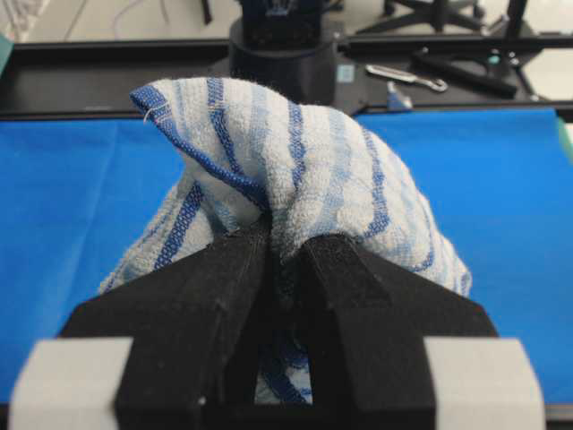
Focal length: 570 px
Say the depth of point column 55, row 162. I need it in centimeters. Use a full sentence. Point column 55, row 162 lies at roughly 64.2 centimeters from the camera.
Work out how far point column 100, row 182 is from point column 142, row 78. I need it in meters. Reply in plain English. Straight-line distance, point column 100, row 182 to point column 142, row 78: 0.222 meters.
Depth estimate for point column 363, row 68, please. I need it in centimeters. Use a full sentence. Point column 363, row 68 has a depth from the camera of 75.4 centimeters.
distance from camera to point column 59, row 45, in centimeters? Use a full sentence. In this image, the depth of point column 59, row 45 is roughly 82.1 centimeters.
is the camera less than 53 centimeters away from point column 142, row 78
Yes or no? no
